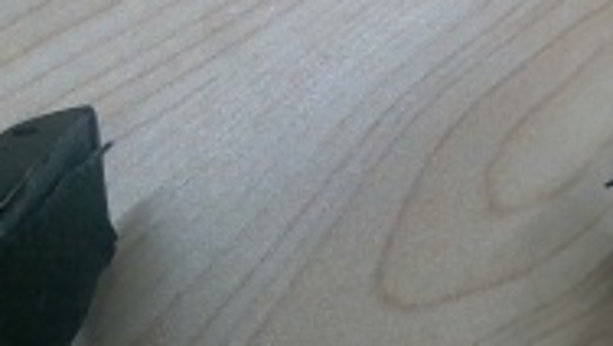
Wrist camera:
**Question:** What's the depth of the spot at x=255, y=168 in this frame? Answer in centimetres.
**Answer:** 10.9 centimetres

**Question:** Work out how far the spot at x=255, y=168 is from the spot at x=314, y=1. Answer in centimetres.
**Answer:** 3.3 centimetres

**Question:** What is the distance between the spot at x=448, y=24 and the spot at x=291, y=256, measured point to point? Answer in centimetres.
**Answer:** 4.9 centimetres

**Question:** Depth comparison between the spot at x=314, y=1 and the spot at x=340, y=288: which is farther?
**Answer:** the spot at x=314, y=1

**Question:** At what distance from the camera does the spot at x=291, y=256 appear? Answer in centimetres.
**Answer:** 10.3 centimetres

